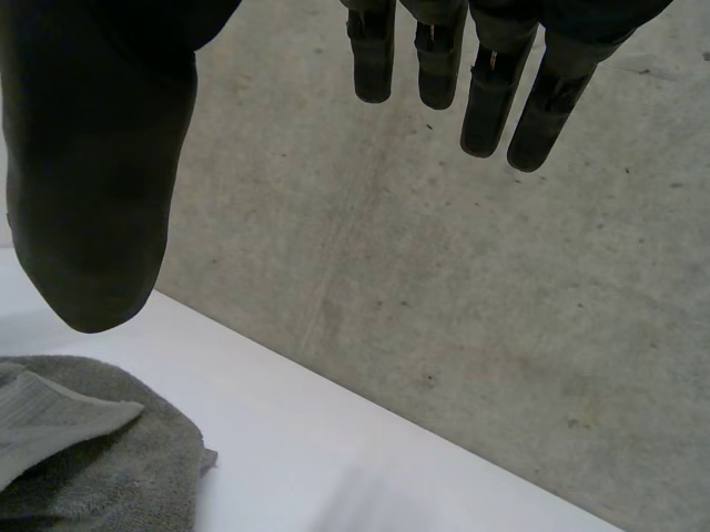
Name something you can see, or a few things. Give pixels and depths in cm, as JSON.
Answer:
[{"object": "towel", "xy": [89, 456], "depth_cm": 32.5}]

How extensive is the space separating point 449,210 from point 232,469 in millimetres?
436

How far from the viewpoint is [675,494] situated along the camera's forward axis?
0.563 metres

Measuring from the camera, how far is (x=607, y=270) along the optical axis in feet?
1.873

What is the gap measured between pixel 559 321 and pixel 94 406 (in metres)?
0.552

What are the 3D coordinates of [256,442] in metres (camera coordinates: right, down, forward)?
(-0.112, 0.214, 0.517)

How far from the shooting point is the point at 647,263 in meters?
0.555

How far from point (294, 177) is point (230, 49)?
253 millimetres

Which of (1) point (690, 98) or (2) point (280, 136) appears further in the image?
(2) point (280, 136)

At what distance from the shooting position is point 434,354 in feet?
2.158

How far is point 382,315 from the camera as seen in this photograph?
682mm

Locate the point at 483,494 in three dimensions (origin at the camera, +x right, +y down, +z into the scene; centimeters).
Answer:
(17.2, 30.3, 56.6)

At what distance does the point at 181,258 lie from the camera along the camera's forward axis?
807 mm

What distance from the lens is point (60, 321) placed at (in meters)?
0.614

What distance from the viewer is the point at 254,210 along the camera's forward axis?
2.446 ft

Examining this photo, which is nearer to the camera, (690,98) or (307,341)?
(690,98)

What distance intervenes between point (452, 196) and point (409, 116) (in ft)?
0.441
